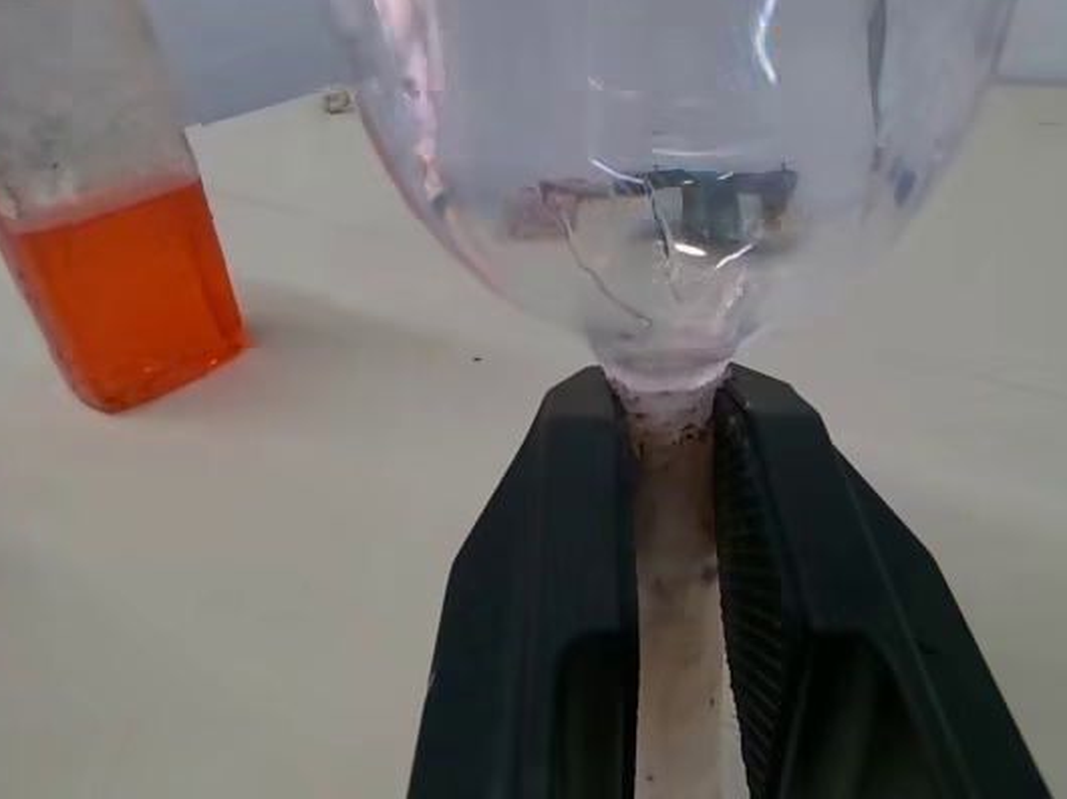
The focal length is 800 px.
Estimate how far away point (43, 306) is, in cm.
25.0
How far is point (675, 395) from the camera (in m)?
0.083
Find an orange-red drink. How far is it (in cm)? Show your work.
Location: (125, 280)
Edge pixels: (97, 202), (156, 395)
Apparent span = sqrt((156 - 97)^2 + (395 - 202)^2) = 202 px
True span: about 6.7 cm
Depth = focal length * true span / apparent span = 800 * 6.7 / 202 = 26.5 cm
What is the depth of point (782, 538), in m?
0.065
